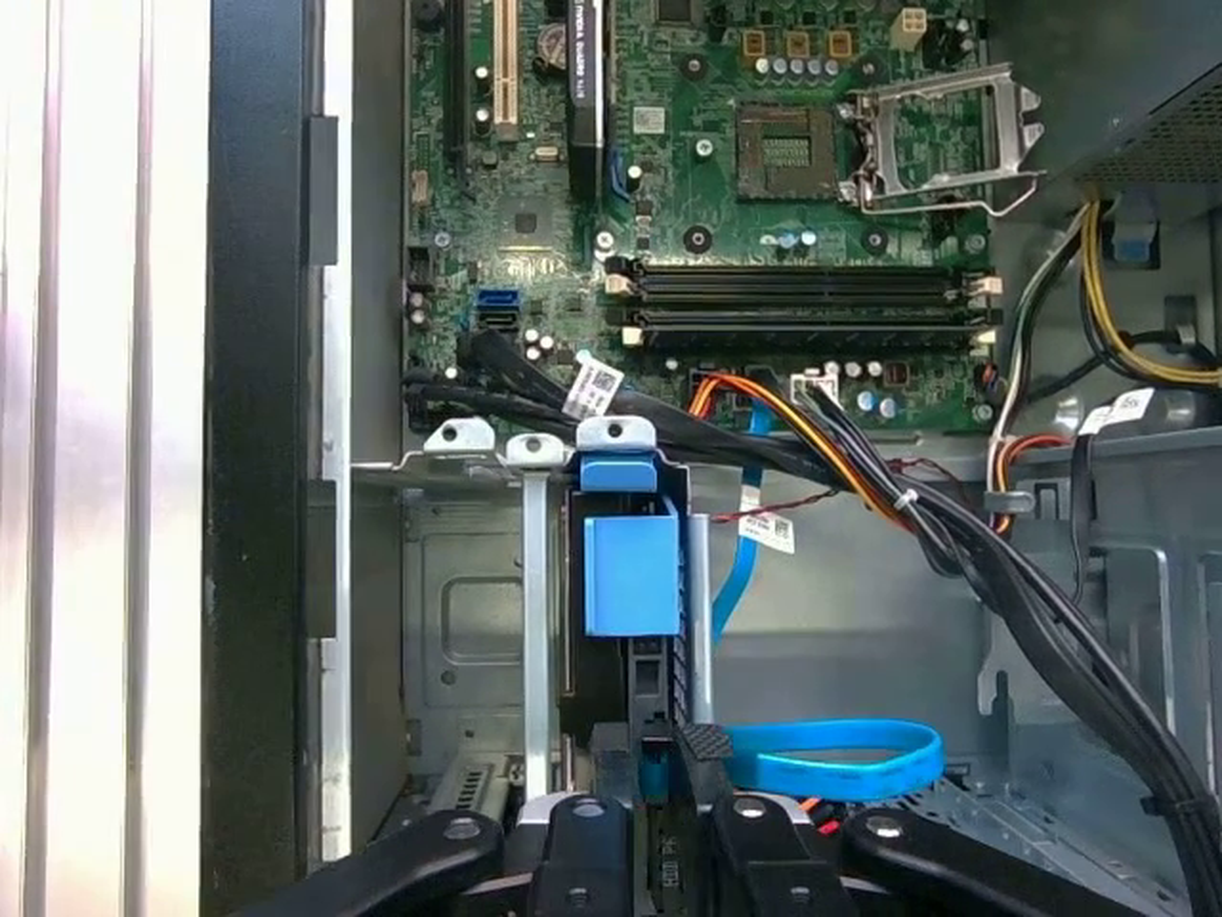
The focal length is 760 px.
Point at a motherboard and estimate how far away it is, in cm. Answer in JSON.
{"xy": [631, 176], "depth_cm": 30.7}
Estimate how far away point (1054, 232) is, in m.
0.328
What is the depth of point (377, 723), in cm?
25.8
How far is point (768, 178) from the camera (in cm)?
31.6
